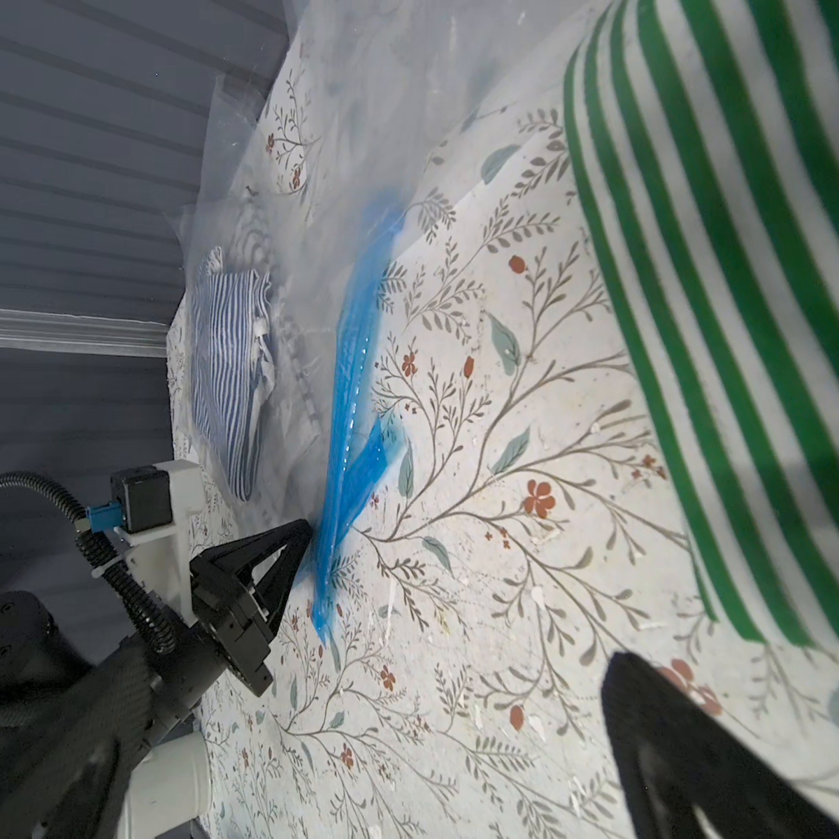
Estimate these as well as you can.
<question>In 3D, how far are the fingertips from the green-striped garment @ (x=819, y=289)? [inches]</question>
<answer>4.5 inches.</answer>
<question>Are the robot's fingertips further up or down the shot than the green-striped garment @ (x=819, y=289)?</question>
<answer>Down.</answer>
